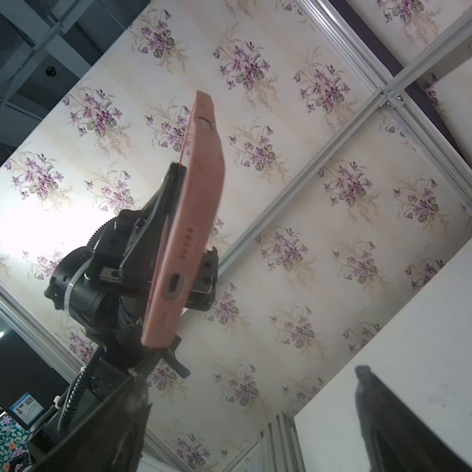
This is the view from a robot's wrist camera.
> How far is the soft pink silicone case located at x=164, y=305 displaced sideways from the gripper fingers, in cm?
2.8 cm to the left
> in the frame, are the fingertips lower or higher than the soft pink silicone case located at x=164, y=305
lower
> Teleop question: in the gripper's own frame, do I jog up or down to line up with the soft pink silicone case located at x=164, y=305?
up
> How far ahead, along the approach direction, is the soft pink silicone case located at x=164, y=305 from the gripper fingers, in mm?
7 mm
